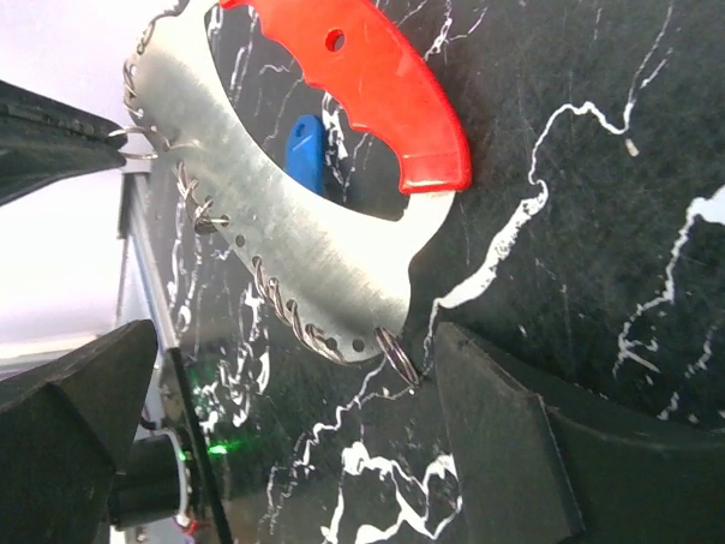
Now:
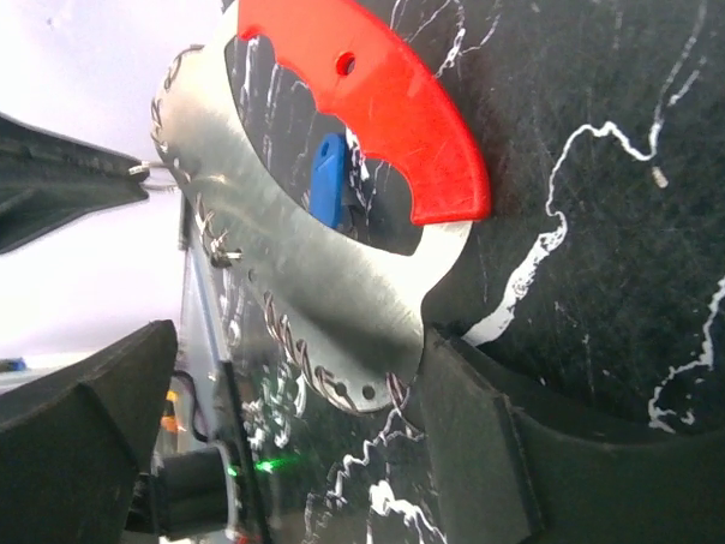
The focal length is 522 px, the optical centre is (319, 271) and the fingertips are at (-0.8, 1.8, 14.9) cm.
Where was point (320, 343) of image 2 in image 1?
[310, 302]
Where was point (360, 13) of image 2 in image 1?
out of view
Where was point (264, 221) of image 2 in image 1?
[251, 189]
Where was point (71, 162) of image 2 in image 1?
[51, 123]
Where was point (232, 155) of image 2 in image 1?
[216, 123]
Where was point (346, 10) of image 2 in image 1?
out of view
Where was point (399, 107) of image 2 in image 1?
[388, 84]
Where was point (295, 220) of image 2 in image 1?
[284, 187]
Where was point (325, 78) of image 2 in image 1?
[313, 53]
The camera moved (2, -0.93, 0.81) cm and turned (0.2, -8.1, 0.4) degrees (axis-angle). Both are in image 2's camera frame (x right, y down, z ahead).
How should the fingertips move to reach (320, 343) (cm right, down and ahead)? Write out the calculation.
In image 1: (310, 302)
Lens distortion: small
Without the rotation = (310, 302) rotated by (-0.2, 8.1, -0.4) degrees = (384, 304)
Parallax in x = 384 − 320 = 64 px
Pixels from centre = 384 − 319 = 65 px
Depth = (focal length × move right − pixels from centre × move ahead) ÷ parallax = (522 × 2 − 65 × 0.81) ÷ 64 = (1044 − 52.65) ÷ 64 = 991.35 ÷ 64 = 15.5 cm
Right of the camera = (x − centre x) × depth ÷ focal length = (320 − 319) × 15.5 ÷ 522 = 0.0 cm
Down from the camera = (y − centre y) × depth ÷ focal length = (343 − 271) × 15.5 ÷ 522 = 2.1 cm
Offset = (right, down, depth) − fingertips = (0.0, 2.1, 15.5) − (-0.8, 1.8, 14.9) = (0.8, 0.3, 0.6) cm
If I closed now, would that point be between the fingertips? yes
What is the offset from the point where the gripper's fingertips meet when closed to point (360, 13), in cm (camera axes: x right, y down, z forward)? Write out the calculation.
In image 1: out of view, so can't triangulate
Depth ≈ 13.9 cm
Right of the camera = (x − centre x) × depth ÷ focal length = (360 − 319) × 13.9 ÷ 522 = 1.1 cm
Down from the camera = (y − centre y) × depth ÷ focal length = (13 − 271) × 13.9 ÷ 522 = -6.9 cm
Offset = (right, down, depth) − fingertips = (1.1, -6.9, 13.9) − (-0.8, 1.8, 14.9) = (1.9, -8.7, -1.0) cm
If I closed now, would that point be between the fingertips? no
